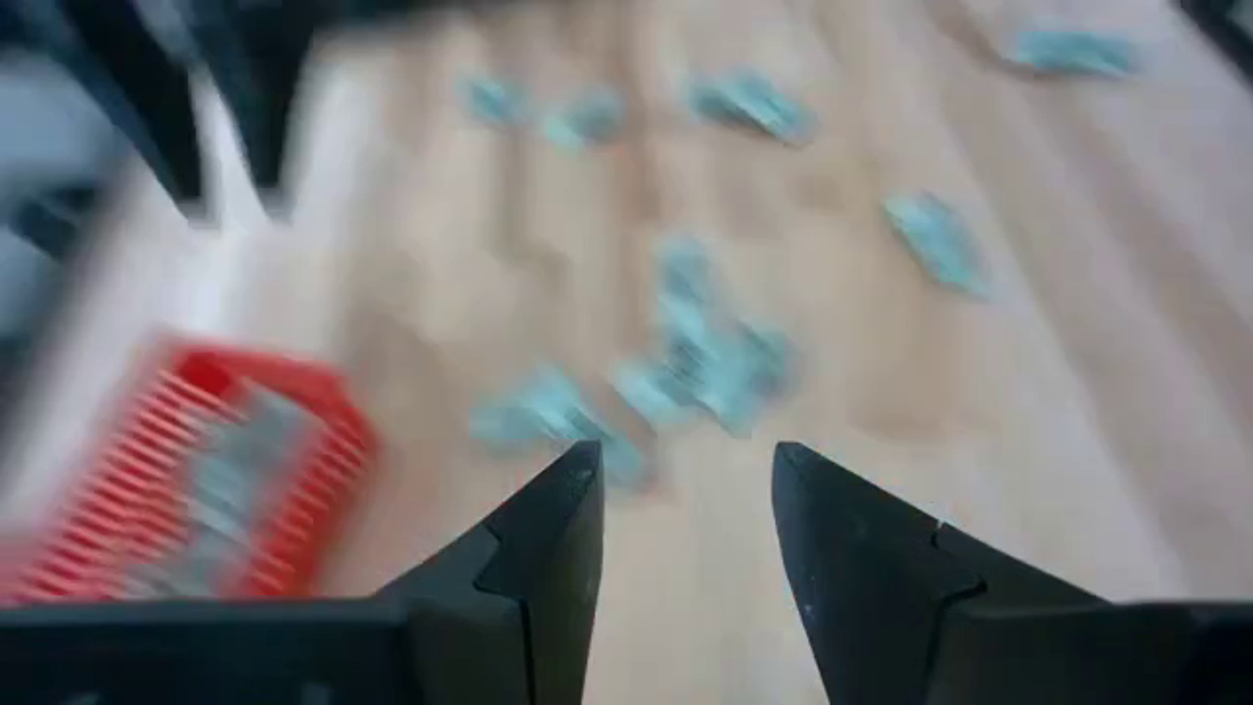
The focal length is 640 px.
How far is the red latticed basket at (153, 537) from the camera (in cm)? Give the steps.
Real size ≈ 11.8 cm
Opposite edges: (104, 443), (314, 578)
Size in the image = √((314 - 104)² + (578 - 443)²) = 250 px
Distance from the camera = focal length · real size / size in the image = 640 · 11.8 / 250 = 30.2 cm
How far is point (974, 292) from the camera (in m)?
0.292
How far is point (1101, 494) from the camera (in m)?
0.240
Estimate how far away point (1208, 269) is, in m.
0.273
